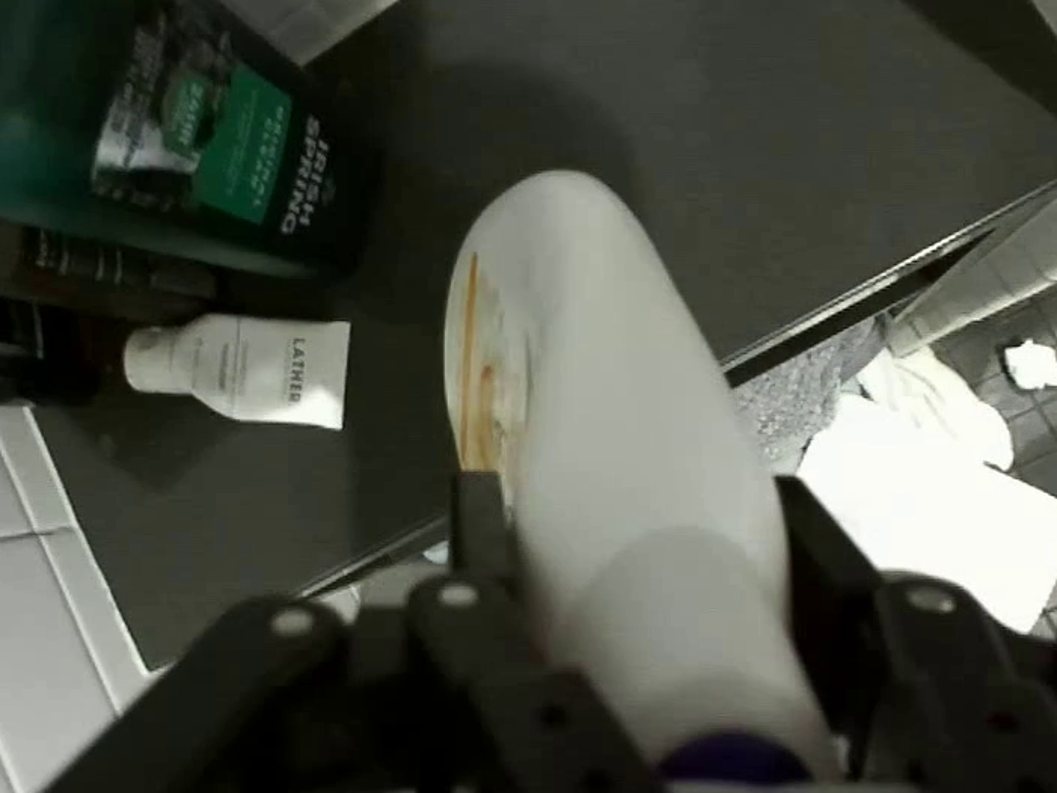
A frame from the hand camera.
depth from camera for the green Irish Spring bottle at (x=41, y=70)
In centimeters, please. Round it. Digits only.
27
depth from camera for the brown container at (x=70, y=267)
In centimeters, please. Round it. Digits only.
40
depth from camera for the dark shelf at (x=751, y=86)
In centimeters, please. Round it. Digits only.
44
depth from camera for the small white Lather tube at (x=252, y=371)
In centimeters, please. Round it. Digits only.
50
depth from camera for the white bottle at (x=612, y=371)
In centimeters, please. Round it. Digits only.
16
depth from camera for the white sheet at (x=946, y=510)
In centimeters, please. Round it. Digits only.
126
